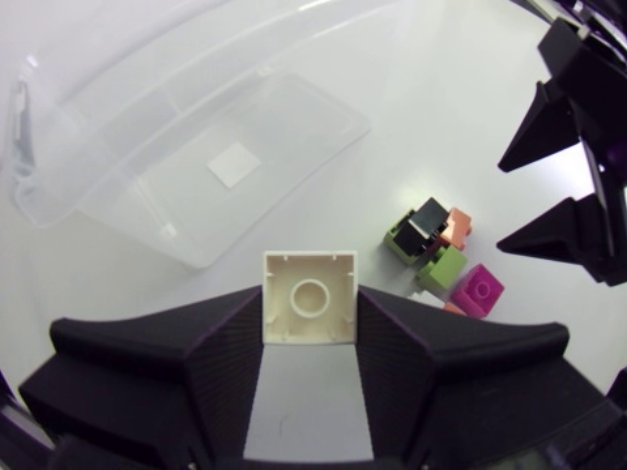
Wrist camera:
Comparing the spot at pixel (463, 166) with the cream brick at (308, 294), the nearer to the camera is the cream brick at (308, 294).
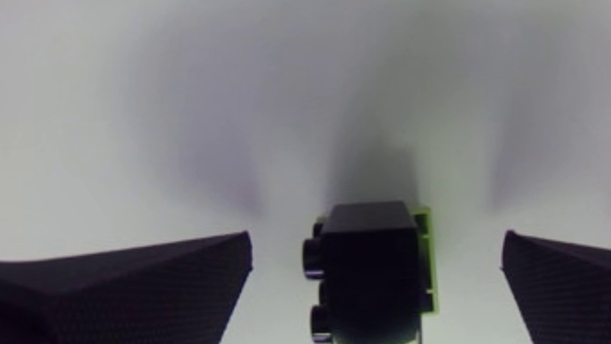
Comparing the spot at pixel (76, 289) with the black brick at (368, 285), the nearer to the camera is the spot at pixel (76, 289).
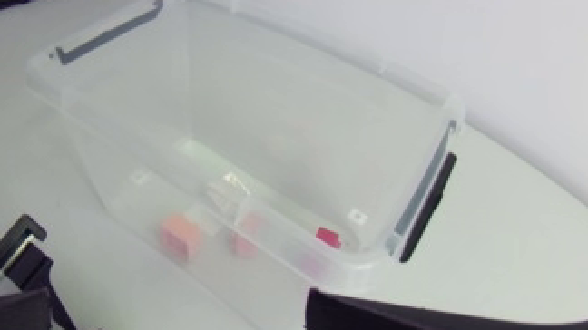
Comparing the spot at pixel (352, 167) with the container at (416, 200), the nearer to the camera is the container at (416, 200).
